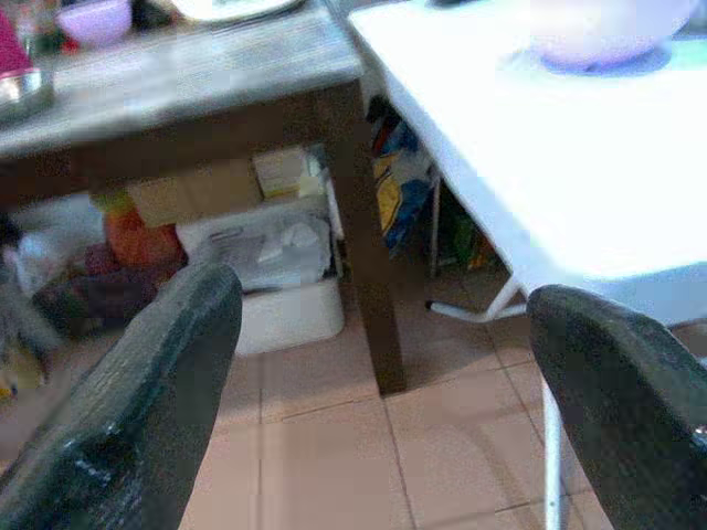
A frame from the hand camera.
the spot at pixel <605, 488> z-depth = 75 mm
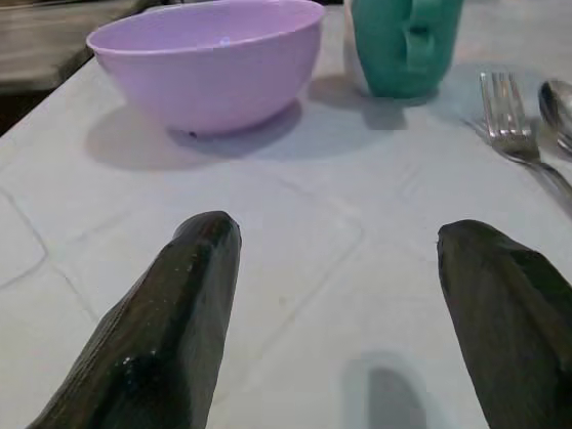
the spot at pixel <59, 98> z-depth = 359 mm
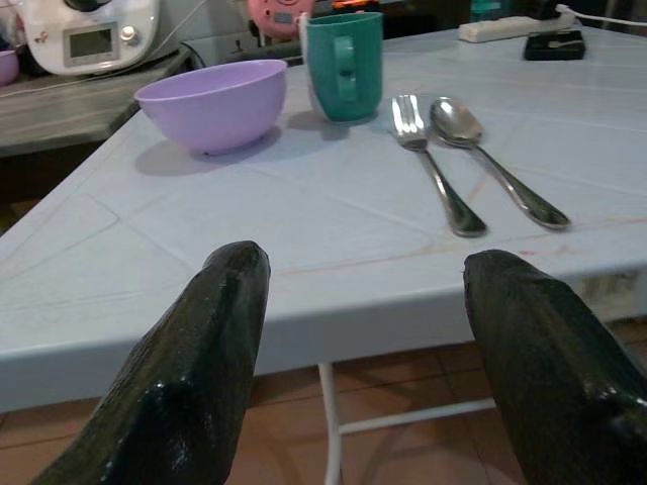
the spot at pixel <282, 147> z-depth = 395 mm
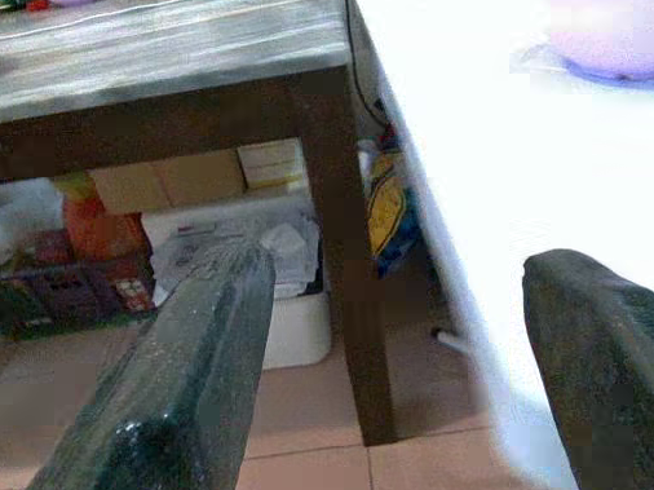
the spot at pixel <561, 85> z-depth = 341 mm
